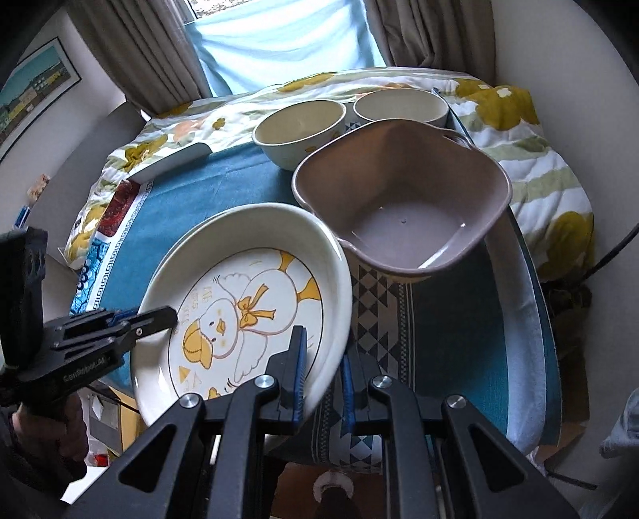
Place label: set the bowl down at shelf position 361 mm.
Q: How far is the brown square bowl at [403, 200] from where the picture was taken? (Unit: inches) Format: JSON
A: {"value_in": 8.4}
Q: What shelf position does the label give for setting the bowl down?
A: 361 mm
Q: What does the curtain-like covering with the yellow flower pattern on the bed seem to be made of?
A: Fabric
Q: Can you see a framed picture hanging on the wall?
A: Yes, there is a framed picture on the wall at the left.
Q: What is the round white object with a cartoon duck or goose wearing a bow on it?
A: A plate or shallow bowl
